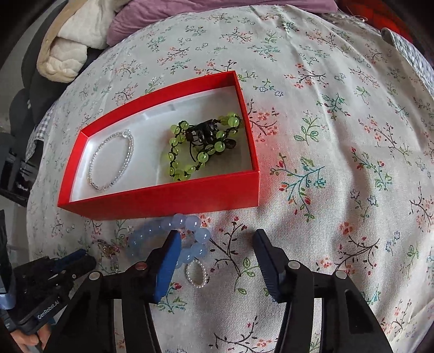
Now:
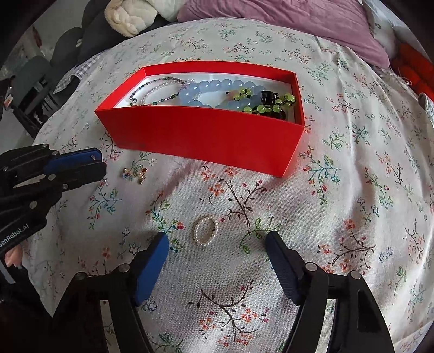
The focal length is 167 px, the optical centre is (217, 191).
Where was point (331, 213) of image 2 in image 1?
[322, 225]
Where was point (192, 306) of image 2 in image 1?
[212, 347]
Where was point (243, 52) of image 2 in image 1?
[179, 57]
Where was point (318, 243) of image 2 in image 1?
[316, 260]
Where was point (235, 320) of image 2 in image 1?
[252, 348]
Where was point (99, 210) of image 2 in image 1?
hidden
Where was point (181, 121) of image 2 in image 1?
[130, 200]
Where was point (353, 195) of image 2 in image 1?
[345, 193]
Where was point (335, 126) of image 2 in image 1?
[304, 110]
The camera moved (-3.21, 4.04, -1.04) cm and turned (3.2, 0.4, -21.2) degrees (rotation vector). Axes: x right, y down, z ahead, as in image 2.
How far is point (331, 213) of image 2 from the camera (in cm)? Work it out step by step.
Same point in image 1: (322, 225)
Lens distortion: too large to triangulate
Depth ≈ 11.5 cm
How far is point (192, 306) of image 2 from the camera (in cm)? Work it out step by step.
Same point in image 1: (212, 347)
Lens distortion: too large to triangulate
Depth ≈ 9.4 cm
